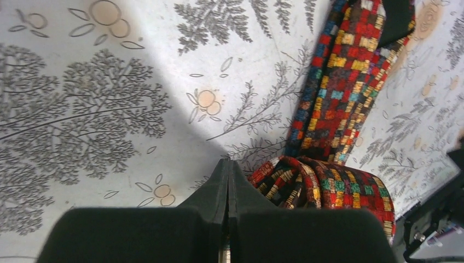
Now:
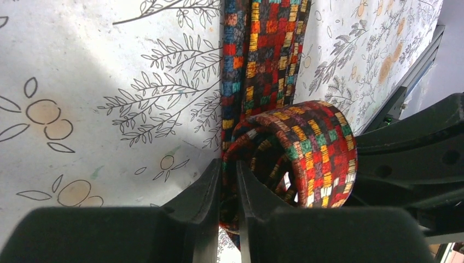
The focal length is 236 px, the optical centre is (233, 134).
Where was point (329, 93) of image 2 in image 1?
[383, 164]
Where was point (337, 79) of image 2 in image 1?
[395, 151]
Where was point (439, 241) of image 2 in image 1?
out of view
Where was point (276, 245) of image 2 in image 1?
on the gripper
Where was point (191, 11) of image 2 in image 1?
[258, 124]
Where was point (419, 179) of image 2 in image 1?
out of view
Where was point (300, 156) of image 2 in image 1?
moved
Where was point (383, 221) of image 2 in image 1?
on the gripper
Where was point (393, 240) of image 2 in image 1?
on the gripper
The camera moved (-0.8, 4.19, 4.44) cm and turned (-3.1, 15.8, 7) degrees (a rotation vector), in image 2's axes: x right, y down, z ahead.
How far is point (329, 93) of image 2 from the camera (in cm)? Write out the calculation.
Match in image 1: (383, 164)
Lens distortion: small
Without the rotation = (383, 164) rotated by (3.1, -15.8, -7) degrees = (305, 136)
Disparity in y = 136 − 93 = 43 px
Pixels from centre = 136 − 134 = 2 px
Depth = (focal length × move down − pixels from centre × move ahead) ÷ disparity = (236 × 4.19 − 2 × 4.44) ÷ 43 = (988.84 − 8.88) ÷ 43 = 979.96 ÷ 43 = 22.8 cm
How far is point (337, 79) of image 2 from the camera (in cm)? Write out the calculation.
Match in image 1: (395, 151)
Lens distortion: small
Without the rotation = (395, 151) rotated by (3.1, -15.8, -7) degrees = (313, 123)
Disparity in y = 123 − 79 = 44 px
Pixels from centre = 123 − 134 = -11 px
Depth = (focal length × move down − pixels from centre × move ahead) ÷ disparity = (236 × 4.19 − (-11) × 4.44) ÷ 44 = (988.84 − (-48.84)) ÷ 44 = 1037.68 ÷ 44 = 23.6 cm
